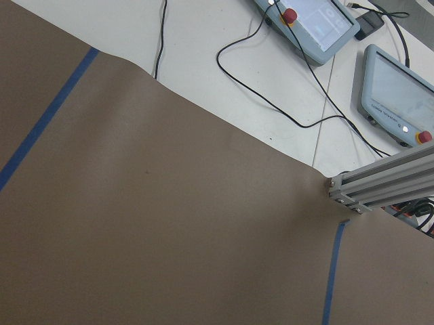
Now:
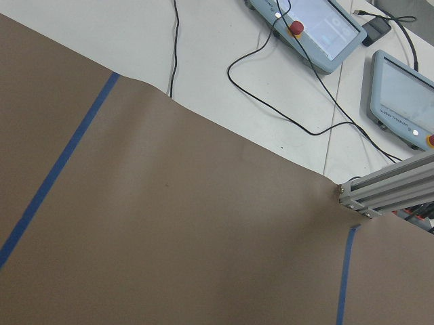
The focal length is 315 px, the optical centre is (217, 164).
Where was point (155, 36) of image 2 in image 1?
[141, 16]
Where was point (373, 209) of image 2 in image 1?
[364, 204]
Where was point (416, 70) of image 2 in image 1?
[407, 67]
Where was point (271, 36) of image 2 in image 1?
[263, 24]
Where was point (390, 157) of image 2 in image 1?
[379, 152]
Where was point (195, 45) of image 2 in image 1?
[183, 27]
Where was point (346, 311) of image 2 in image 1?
[333, 309]
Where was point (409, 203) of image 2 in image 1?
[399, 199]
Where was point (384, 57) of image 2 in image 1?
[376, 51]
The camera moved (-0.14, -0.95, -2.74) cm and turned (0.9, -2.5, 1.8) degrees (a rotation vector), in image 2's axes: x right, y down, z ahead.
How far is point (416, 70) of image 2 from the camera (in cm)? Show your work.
Same point in image 1: (407, 67)
Lens distortion: small
Corrected for the turn = (407, 67) rotated by (-0.9, 2.5, -1.8) degrees = (422, 64)
Shift in x = 422 - 416 = 6 px, too small to triangulate
Depth ≈ 85.8 cm
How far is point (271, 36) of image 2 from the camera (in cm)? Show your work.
Same point in image 1: (263, 24)
Lens distortion: small
Corrected for the turn = (263, 24) rotated by (-0.9, 2.5, -1.8) degrees = (272, 27)
Shift in y = 27 - 36 = -9 px, too small to triangulate
Depth ≈ 71.5 cm
